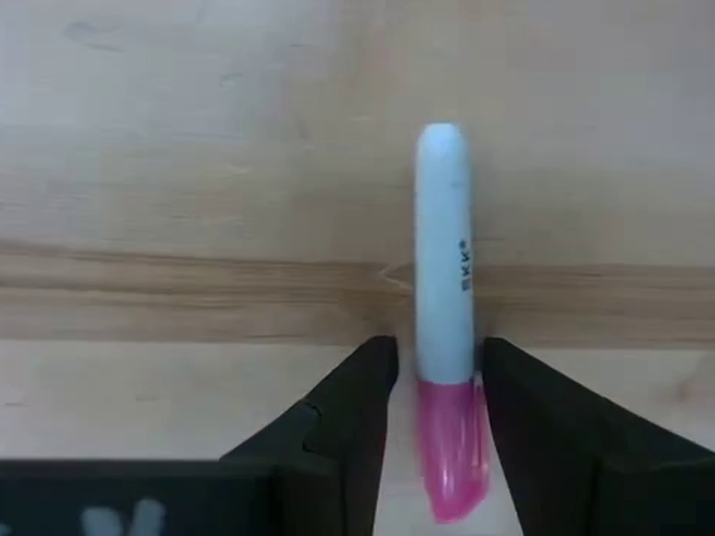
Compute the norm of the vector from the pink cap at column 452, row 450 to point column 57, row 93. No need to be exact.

Around 4 in.

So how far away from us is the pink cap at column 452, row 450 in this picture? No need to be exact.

Around 4 in.

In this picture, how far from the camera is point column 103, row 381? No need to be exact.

Around 4 in.

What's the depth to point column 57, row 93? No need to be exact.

Around 4 in.

